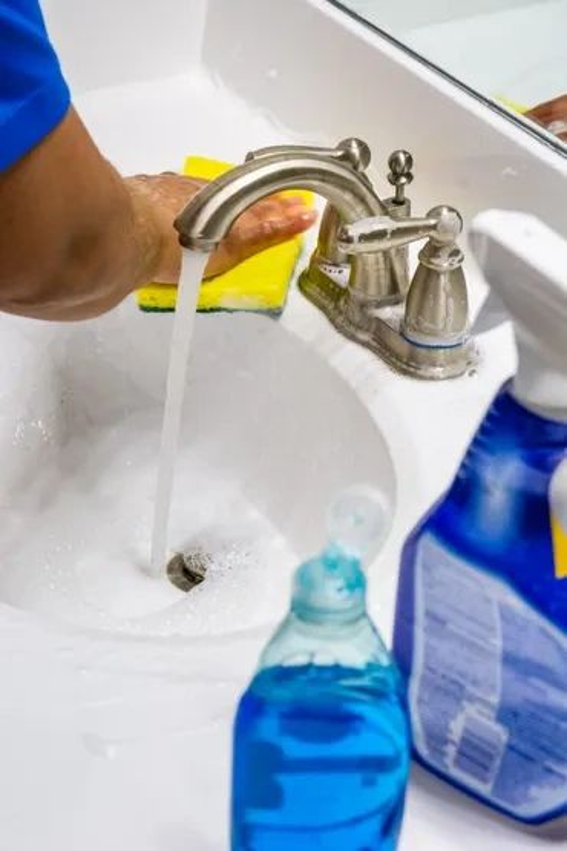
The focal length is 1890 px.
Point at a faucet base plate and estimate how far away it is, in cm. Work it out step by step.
Position in the image: (383, 331)
Edge pixels: (298, 281), (462, 374)
Span in the image = √((462 - 298)² + (374 - 281)²) = 189 px
Physical span ≈ 12.2 cm
Distance from the camera = focal length × physical span / span in the image = 1890 × 12.2 / 189 = 122.0 cm
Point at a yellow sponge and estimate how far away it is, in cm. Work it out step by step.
Position in the image: (239, 279)
Edge pixels: (149, 312), (311, 204)
Span in the image = √((311 - 149)² + (312 - 204)²) = 195 px
Physical span ≈ 13.1 cm
Distance from the camera = focal length × physical span / span in the image = 1890 × 13.1 / 195 = 127.0 cm
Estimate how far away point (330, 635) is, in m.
0.780
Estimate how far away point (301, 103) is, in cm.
145.4
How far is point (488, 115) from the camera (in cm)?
128.2
